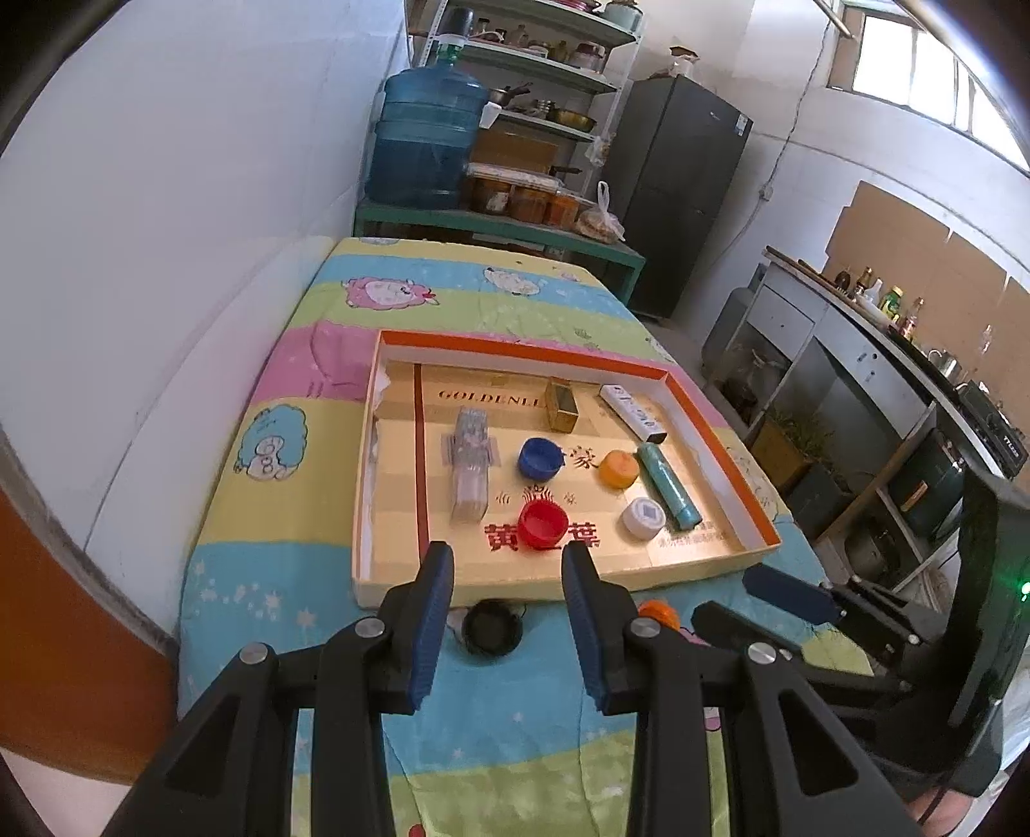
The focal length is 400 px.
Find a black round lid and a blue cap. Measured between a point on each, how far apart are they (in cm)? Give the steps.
Black round lid: at (491, 631), depth: about 18.1 cm
Blue cap: at (541, 457), depth: about 27.9 cm
Difference in the image plane: about 9.0 cm
Depth difference = 27.9 - 18.1 = 9.8 cm
Distance = sqrt(difference in the image plane^2 + depth difference^2) = sqrt(9.0^2 + 9.8^2) = 13.3 cm
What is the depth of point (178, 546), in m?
0.156
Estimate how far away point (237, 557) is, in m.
0.174
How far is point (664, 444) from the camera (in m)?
0.349
